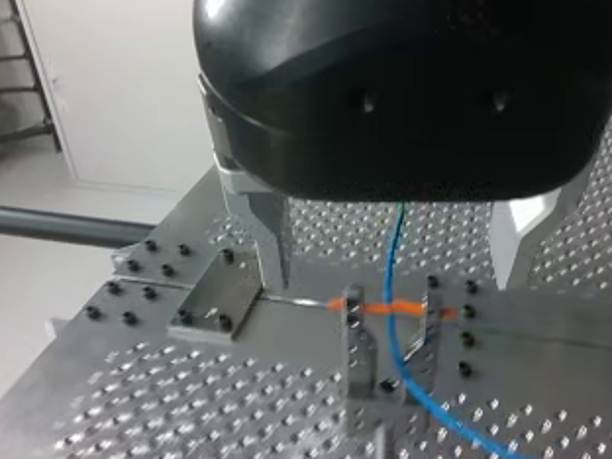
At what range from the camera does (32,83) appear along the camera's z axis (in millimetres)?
2187

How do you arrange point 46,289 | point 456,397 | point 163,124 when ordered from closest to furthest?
1. point 456,397
2. point 46,289
3. point 163,124

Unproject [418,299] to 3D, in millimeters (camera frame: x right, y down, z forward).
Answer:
(86, 53, 449)

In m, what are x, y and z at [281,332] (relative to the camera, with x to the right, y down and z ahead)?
(-0.017, 0.074, 0.426)

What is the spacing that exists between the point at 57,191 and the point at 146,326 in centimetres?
180.2

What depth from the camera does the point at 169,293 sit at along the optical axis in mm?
472

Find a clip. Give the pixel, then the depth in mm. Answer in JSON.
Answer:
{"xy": [357, 352], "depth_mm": 206}

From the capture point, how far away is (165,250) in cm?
52.2

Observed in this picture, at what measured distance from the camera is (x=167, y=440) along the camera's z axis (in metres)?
0.35

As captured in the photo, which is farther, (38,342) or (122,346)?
(38,342)

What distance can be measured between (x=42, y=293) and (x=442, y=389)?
1482 mm

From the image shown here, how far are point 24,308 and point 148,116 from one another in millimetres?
652

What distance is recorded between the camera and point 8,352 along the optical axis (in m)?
1.46

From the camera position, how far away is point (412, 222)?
0.54 meters

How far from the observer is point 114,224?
24.28 inches

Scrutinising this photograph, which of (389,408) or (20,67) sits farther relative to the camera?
(20,67)

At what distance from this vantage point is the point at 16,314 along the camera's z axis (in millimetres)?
1562

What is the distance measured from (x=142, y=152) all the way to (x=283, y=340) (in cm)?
162.2
